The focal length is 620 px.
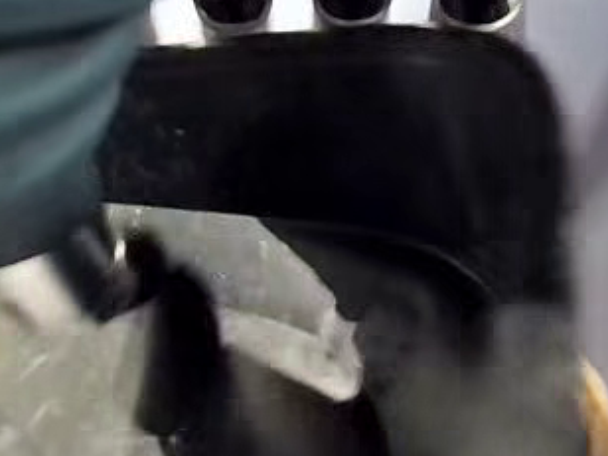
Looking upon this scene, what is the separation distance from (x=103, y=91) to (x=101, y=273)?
4.3 centimetres

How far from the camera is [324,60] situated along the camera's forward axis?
112 millimetres

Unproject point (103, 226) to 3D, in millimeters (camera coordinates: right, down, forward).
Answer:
(-32, 0, 100)

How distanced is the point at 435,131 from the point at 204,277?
61mm

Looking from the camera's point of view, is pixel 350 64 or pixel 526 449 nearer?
pixel 526 449

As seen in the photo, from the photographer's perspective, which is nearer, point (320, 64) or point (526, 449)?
point (526, 449)

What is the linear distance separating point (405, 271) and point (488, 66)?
0.040 m

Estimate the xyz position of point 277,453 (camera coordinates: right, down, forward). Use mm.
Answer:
(-5, 44, 122)

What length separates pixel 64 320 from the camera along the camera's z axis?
105 mm

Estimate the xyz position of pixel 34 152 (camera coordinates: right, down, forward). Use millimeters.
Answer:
(-31, -9, 72)

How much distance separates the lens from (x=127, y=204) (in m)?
0.148

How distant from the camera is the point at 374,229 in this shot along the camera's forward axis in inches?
4.93

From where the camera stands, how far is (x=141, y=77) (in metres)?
0.130

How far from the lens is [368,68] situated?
0.110 meters

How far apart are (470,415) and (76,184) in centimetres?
6.3

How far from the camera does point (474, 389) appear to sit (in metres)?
0.091

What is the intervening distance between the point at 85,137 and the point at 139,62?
0.058 meters

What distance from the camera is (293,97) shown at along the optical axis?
11.9cm

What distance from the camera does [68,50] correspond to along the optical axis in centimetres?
6.6
